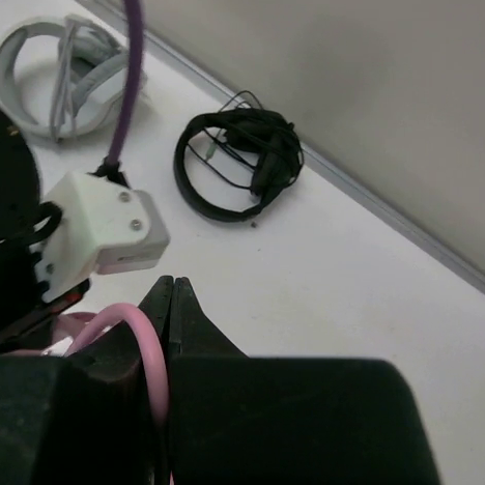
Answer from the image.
In this image, is the headphones located at [87, 96] less than 1000 millimetres from the tips of the fingers? Answer yes or no.
yes
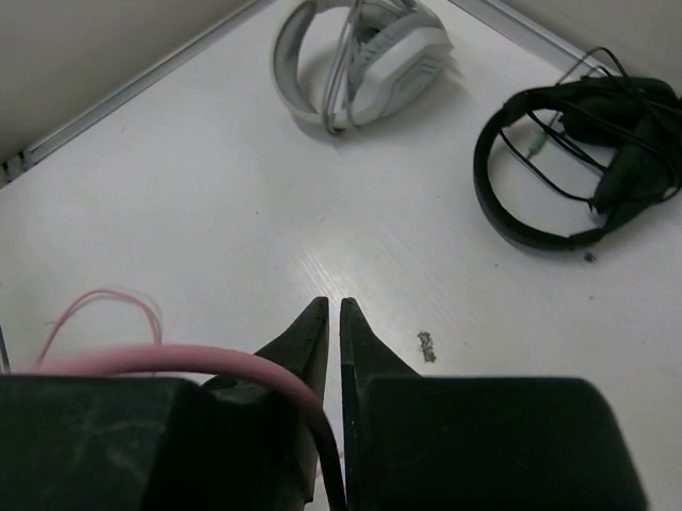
In this image, is the headphones located at [399, 42] less than 200 millimetres from the tips of the fingers? Answer yes or no.
no
